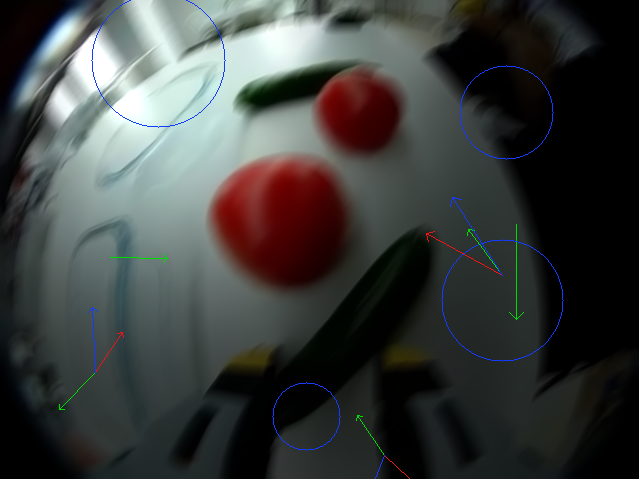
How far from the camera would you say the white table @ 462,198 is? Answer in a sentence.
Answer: The picture puts the white table @ 462,198 at a depth of 14.3 cm.
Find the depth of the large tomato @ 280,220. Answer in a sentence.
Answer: The range from the camera to the large tomato @ 280,220 is 8.7 cm.
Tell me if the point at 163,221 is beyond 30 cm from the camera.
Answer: no
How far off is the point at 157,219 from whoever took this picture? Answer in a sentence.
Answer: Measured from the camera, the point at 157,219 is 17.1 cm away.
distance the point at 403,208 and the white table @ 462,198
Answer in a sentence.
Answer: The estimated distance from the white table @ 462,198 to the point at 403,208 is 5.5 cm.
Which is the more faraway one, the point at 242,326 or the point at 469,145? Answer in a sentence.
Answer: Checking the point at 242,326 against the point at 469,145, the farther from the camera turns out to be the point at 469,145.
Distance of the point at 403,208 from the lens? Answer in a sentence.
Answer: The point at 403,208 has a depth from the camera of 14.6 cm.
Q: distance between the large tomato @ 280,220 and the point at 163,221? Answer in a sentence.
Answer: The 3D distance between the large tomato @ 280,220 and the point at 163,221 comes to 16.0 cm.
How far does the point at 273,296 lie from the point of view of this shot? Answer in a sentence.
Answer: The camera is separated from the point at 273,296 by 13.7 cm.
